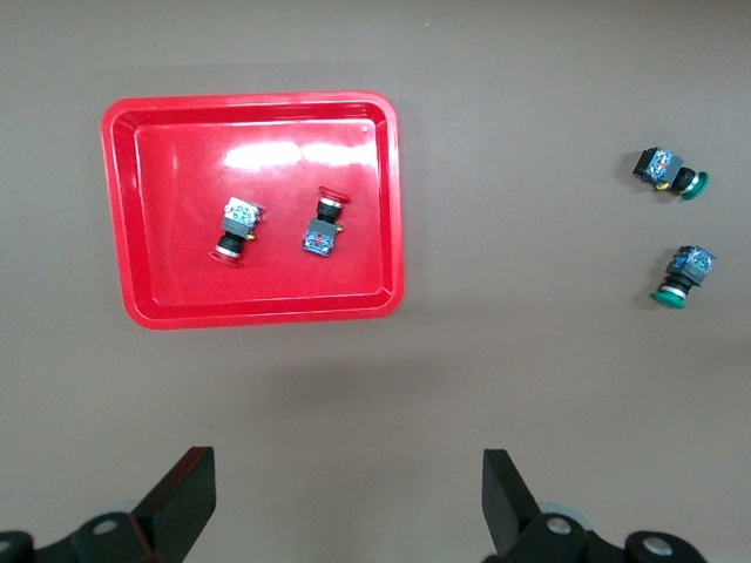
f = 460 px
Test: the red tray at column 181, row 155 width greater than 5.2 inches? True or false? true
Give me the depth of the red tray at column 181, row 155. 53.5 centimeters, roughly.
